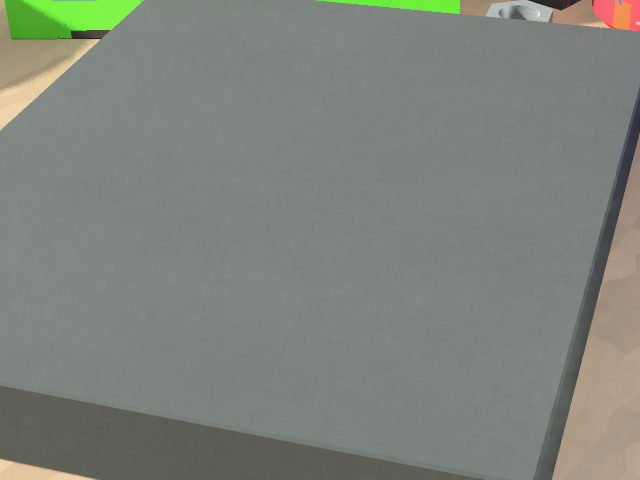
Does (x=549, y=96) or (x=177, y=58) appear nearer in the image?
(x=549, y=96)

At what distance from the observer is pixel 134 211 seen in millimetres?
391

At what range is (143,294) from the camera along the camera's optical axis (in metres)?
0.355

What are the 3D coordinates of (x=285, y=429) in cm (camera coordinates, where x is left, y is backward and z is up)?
(0.8, -30.6, -4.4)

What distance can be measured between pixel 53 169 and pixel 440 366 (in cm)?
15.5

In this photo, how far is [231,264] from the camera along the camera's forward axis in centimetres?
36.6

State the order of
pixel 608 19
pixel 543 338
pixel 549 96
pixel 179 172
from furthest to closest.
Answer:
1. pixel 608 19
2. pixel 549 96
3. pixel 179 172
4. pixel 543 338

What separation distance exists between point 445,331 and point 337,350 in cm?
2.9

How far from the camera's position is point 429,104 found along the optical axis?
1.455 feet

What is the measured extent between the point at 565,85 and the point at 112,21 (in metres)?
0.207

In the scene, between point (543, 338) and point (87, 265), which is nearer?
point (543, 338)

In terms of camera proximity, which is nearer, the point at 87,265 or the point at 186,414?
the point at 186,414

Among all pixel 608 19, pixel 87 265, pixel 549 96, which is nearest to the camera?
pixel 87 265

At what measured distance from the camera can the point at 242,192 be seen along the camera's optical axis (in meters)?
0.398

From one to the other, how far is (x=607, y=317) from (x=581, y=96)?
94mm

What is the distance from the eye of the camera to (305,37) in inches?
19.42

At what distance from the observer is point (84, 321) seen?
0.345 meters

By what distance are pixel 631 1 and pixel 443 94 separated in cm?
12.5

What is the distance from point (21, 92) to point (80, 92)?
0.237 ft

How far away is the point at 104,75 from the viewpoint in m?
0.471

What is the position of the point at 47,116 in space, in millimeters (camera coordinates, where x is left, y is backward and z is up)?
(92, -445, 42)

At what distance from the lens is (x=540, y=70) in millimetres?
463

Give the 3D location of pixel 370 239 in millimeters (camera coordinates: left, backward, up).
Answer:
(-14, -374, 0)
